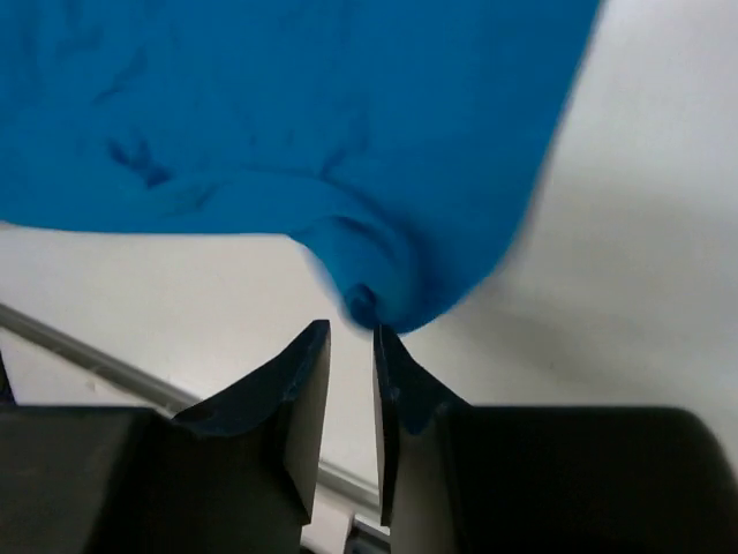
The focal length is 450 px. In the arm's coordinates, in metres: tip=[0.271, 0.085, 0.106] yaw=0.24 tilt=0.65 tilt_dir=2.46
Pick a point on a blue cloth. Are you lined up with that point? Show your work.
Blue cloth: pixel (377, 132)
Spot straight below the gripper: (416, 272)
Gap right in the image ~ -0.024 m
Gap up in the image ~ 0.059 m
Image right, in the arm's axes = (cos(yaw), sin(yaw)) = (cos(0.24), sin(0.24)) = (0.971, 0.238)
Image up, in the arm's axes = (-sin(yaw), cos(yaw)) = (-0.238, 0.971)
Move = gap right * image right + gap up * image up = -0.024 * (0.971, 0.238) + 0.059 * (-0.238, 0.971) = (-0.037, 0.052) m
Goal = tip + move = (0.271, 0.085) + (-0.037, 0.052) = (0.234, 0.137) m
Length of the move = sqrt((-0.037)**2 + 0.052**2) = 0.064 m
Lined up (within 0.02 m)? 0.064 >= 0.02, so no
